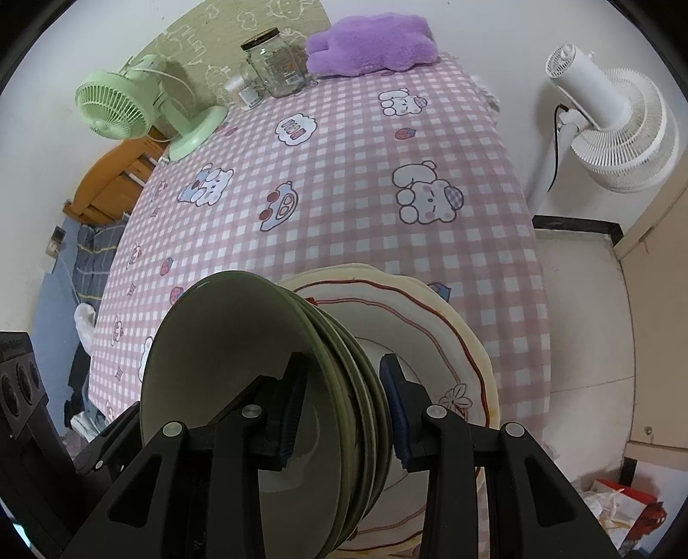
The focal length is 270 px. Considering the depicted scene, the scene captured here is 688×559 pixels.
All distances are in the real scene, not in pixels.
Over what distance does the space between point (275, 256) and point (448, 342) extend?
185 millimetres

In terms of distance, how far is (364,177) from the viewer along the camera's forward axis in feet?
0.832

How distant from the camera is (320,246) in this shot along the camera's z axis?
0.242 m

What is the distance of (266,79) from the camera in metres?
0.346

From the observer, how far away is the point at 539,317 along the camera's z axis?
16.1 centimetres

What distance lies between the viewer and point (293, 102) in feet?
1.192

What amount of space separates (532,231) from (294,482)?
0.256 meters

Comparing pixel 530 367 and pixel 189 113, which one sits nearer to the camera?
pixel 530 367

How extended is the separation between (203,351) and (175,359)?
1.7cm

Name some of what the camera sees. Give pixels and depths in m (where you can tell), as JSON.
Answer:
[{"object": "cream plates", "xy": [438, 327], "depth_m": 0.136}, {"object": "green bowls", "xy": [240, 387]}]

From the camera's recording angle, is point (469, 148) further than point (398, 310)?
Yes

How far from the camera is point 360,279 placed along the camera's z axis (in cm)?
16.1

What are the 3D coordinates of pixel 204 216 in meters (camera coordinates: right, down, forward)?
(-0.193, -0.109, 0.323)

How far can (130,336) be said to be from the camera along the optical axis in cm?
31.0

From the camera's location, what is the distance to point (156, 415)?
0.106m

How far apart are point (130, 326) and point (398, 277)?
1.319ft

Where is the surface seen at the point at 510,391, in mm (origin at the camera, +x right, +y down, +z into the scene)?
(121, 70, 153)

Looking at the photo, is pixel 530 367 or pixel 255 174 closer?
pixel 530 367
